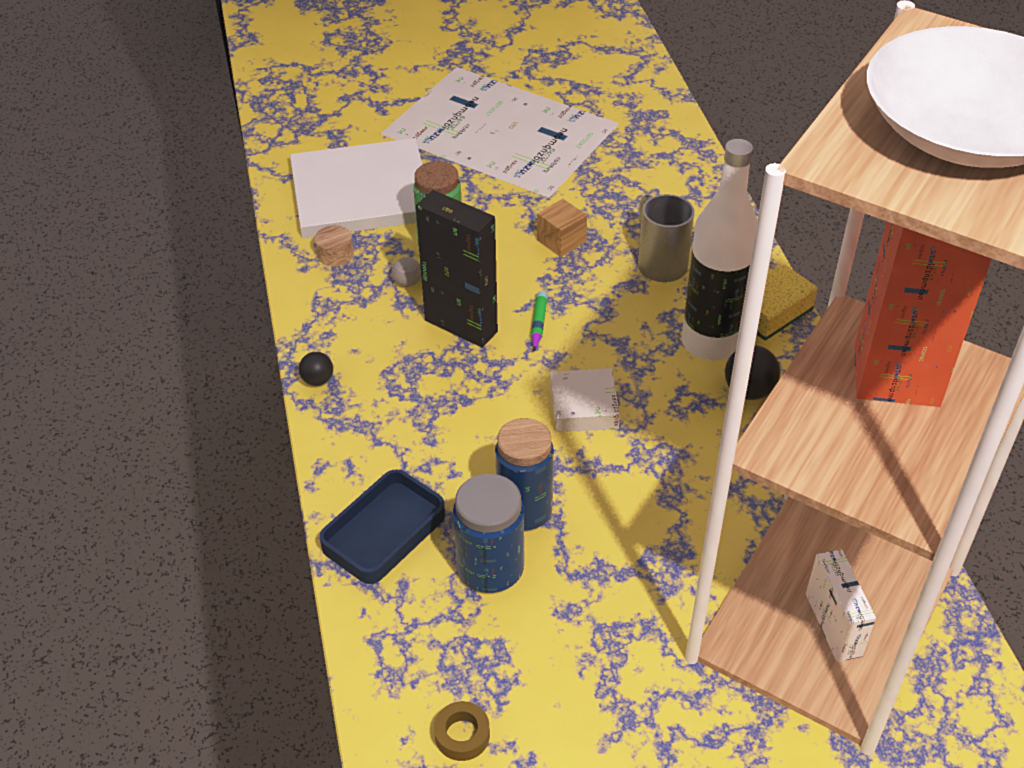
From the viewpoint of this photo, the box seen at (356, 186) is 1.9m away.
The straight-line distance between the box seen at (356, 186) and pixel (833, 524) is 0.8m.
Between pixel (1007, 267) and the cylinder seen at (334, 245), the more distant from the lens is pixel (1007, 267).
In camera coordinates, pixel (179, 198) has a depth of 3.3m.
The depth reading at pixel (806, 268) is 3.1m.
